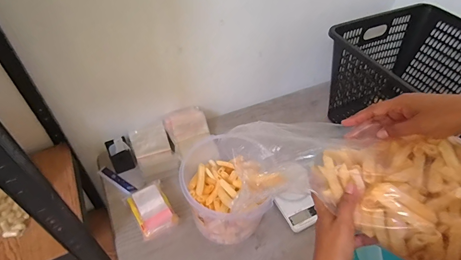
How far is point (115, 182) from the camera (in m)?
0.795
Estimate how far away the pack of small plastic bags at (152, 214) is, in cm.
71.4
